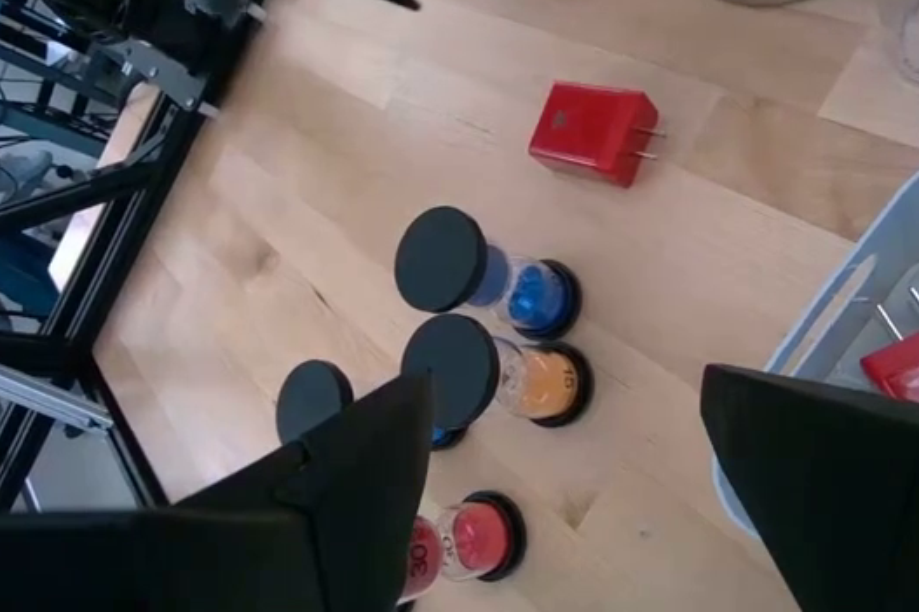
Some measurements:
The physical width of the red block located at (597, 124) comes out to 0.06 m.
